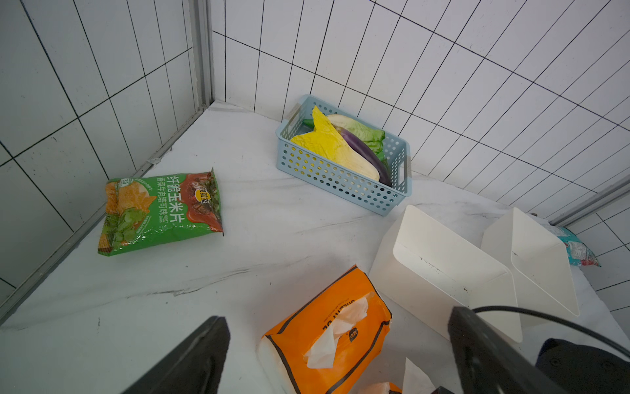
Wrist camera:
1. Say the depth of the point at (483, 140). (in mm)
608 mm
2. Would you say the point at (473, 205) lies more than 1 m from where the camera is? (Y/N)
N
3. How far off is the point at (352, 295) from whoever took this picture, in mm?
275 mm
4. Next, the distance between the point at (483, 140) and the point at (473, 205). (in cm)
17.9 cm
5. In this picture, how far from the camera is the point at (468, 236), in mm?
567 mm
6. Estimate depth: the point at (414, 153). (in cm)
64.8 cm
